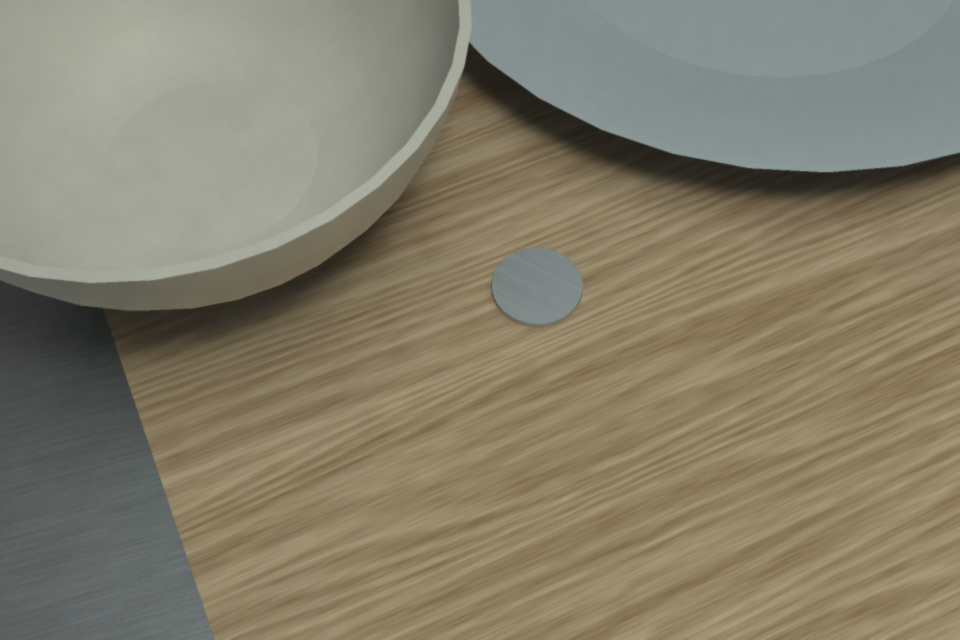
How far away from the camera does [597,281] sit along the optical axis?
30.9 cm

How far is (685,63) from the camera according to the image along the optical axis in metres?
0.34

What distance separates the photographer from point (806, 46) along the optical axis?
34.7cm

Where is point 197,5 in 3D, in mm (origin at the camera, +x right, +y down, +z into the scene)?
(-87, -97, 345)

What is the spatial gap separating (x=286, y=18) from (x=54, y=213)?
0.301 feet

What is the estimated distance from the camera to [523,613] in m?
0.26

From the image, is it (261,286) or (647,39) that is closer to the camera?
(261,286)

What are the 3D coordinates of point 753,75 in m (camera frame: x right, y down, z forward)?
(0.083, -0.074, 0.341)

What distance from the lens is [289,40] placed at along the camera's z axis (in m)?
0.34

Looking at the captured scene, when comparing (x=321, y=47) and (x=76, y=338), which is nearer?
(x=76, y=338)

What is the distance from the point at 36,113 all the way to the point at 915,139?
0.819ft

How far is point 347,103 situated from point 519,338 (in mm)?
92

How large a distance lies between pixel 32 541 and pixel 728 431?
6.88 inches

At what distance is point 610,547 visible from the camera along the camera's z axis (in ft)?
0.89

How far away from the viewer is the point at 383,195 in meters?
0.26

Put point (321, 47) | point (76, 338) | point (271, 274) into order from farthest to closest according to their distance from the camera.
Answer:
point (321, 47) → point (76, 338) → point (271, 274)

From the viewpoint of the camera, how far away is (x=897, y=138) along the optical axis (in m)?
0.31

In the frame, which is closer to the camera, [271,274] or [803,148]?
[271,274]

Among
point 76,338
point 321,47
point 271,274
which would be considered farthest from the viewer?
point 321,47

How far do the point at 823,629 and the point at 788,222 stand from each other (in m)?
0.12

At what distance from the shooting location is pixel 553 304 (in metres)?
0.30

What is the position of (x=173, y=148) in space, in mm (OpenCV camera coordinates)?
(-91, -51, 331)
